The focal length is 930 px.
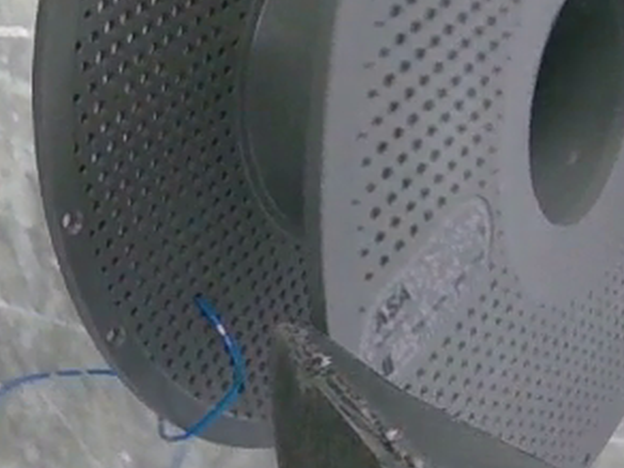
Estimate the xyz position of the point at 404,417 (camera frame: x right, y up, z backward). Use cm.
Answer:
(0.9, -2.0, -10.3)

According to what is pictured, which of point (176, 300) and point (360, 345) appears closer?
point (360, 345)

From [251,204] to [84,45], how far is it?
0.202 feet

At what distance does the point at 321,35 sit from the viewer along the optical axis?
0.449 feet

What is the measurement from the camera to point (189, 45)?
7.82 inches

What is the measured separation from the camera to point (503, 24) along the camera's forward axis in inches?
7.11

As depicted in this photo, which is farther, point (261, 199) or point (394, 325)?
point (261, 199)

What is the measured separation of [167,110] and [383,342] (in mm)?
69

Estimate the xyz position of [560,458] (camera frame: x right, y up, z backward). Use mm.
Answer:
(60, -56, -248)

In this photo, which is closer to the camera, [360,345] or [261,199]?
[360,345]

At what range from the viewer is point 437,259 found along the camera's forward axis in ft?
0.592

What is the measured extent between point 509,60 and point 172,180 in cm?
7.3

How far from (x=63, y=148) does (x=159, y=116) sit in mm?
26

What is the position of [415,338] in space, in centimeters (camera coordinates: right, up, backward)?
(1.8, -1.9, -18.0)

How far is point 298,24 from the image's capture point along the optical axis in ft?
0.669

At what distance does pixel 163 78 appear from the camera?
0.641 ft

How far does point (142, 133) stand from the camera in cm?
19.4

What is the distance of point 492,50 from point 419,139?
1.05 inches

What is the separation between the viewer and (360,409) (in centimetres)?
10.6

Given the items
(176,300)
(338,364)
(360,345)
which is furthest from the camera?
(176,300)

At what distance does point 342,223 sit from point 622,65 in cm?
11.6

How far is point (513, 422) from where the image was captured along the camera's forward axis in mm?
224

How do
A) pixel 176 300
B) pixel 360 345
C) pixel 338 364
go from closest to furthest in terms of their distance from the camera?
pixel 338 364
pixel 360 345
pixel 176 300
